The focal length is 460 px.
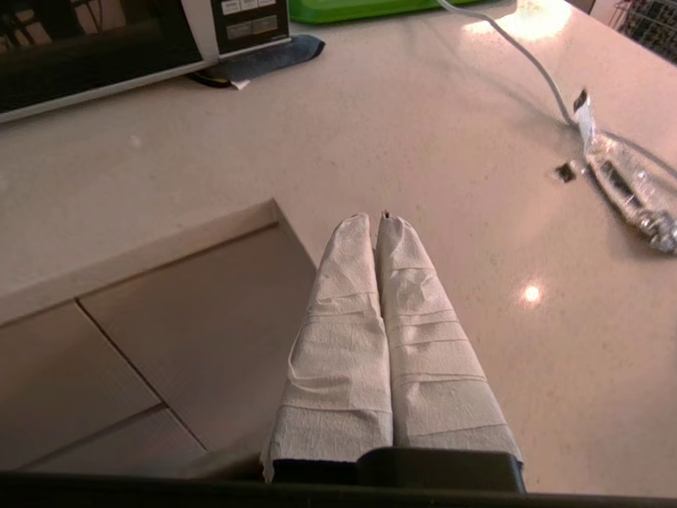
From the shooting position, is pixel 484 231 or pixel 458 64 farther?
pixel 458 64

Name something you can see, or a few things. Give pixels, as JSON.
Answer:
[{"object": "white cable", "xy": [549, 79]}]

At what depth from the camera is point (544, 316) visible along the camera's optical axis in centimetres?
39.6

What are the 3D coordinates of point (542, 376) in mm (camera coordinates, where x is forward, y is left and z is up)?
(365, -162, -98)

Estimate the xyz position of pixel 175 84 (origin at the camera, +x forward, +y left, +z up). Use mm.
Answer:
(593, 216, 225)

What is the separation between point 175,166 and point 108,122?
12.6 cm

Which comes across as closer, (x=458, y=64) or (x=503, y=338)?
(x=503, y=338)

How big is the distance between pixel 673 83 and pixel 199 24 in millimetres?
585

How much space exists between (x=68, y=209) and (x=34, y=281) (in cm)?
9.0

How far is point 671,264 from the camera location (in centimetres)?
42.3

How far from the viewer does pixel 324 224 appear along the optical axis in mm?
458

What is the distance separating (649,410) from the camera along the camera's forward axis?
350 mm

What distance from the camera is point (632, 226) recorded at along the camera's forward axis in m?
0.450

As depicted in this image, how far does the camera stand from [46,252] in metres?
0.425

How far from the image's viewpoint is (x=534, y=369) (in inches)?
14.48

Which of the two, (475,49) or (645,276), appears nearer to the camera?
(645,276)

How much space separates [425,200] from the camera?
477mm

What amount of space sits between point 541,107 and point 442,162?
0.158 metres
